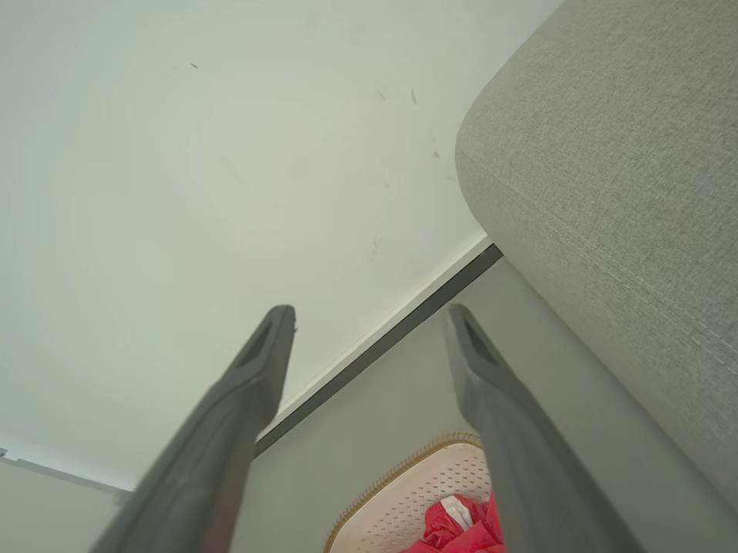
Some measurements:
From the lens, pixel (420, 369) is about 725 mm away.
Of pixel (89, 378) and pixel (52, 202), nearest the camera position is pixel (52, 202).
Along the optical axis, pixel (235, 288) lies beyond pixel (560, 149) by 421 mm.
Seen from the camera, pixel (323, 359) lies at a depth of 815 mm.
The vector from pixel (323, 359) to pixel (89, 378) has a length of 482 mm.
In this image, the depth of pixel (90, 458) is roughly 890 mm.
